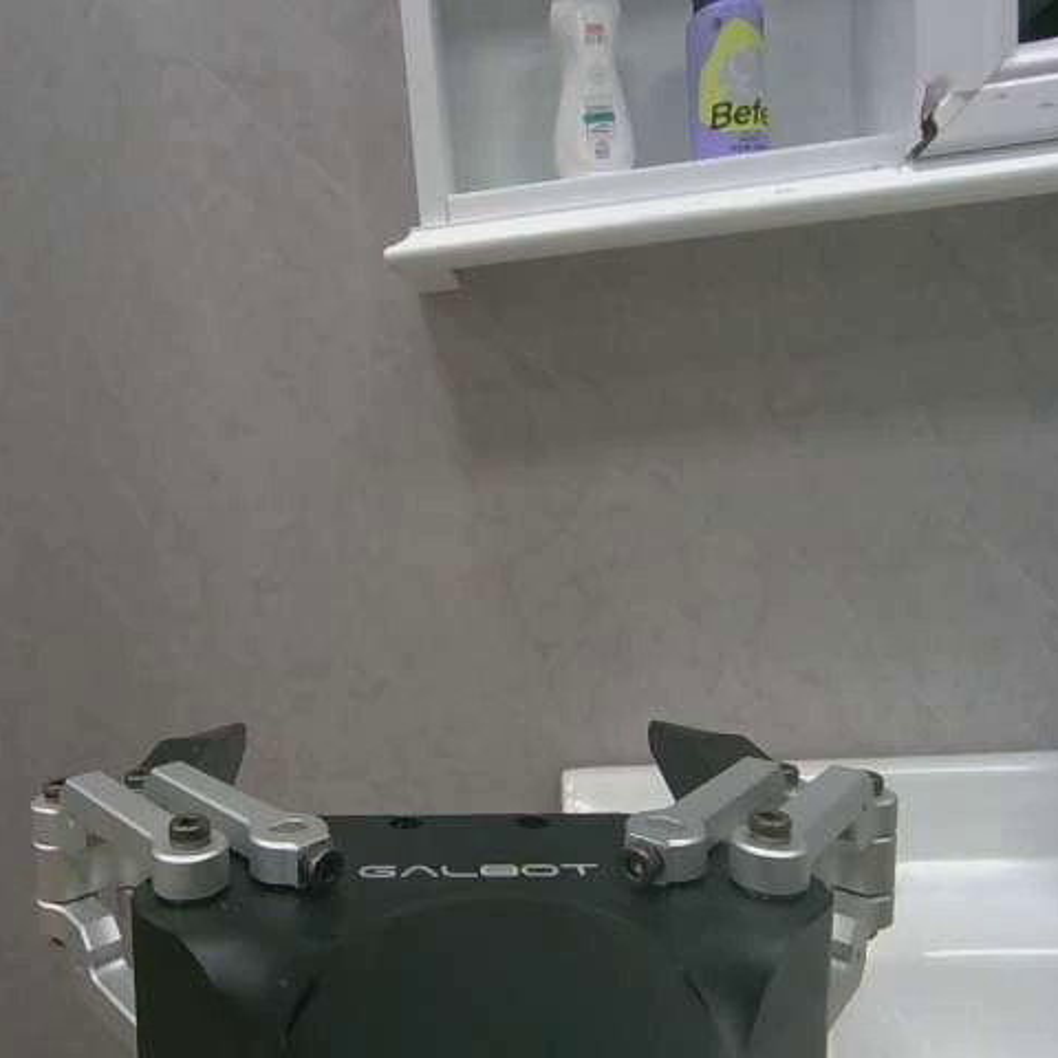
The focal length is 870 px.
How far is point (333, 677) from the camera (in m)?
0.675
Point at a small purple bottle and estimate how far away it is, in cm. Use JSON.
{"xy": [732, 122], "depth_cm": 50.1}
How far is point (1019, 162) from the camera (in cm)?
44.6
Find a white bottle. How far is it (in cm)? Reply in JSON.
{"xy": [594, 120], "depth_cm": 51.4}
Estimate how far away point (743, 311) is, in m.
0.585
